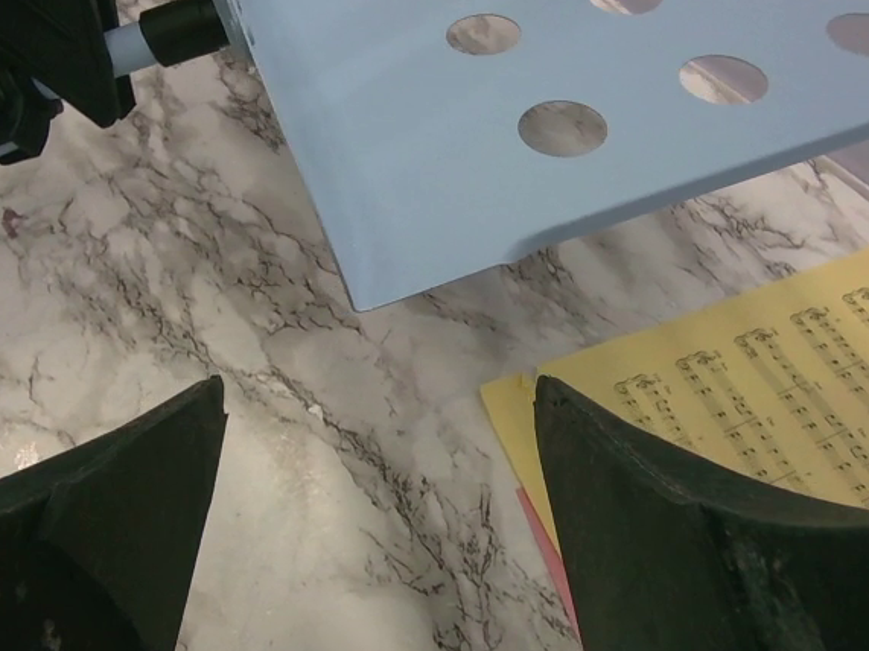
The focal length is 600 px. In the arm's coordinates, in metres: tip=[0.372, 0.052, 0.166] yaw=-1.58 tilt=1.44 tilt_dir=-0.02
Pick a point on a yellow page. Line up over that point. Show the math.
Yellow page: at (763, 381)
Where the gripper would land: (368, 536)
Gap right in the picture ≈ 0.216 m
Gap up in the picture ≈ 0.081 m
Picture right, in the arm's axes = (cos(yaw), sin(yaw)) = (cos(-1.58), sin(-1.58)) = (-0.009, -1.000)
Picture up, in the arm's axes = (-sin(yaw), cos(yaw)) = (1.000, -0.009)
Move = gap right × picture right + gap up × picture up = 0.216 × (-0.009, -1.000) + 0.081 × (1.000, -0.009) = (0.079, -0.217) m
Goal = tip + move = (0.372, 0.052) + (0.079, -0.217) = (0.451, -0.165) m
Distance to move = √(0.079² + (-0.217)²) = 0.231 m
Lined up to begin with (within 0.02 m)? 0.231 ≥ 0.02, so no
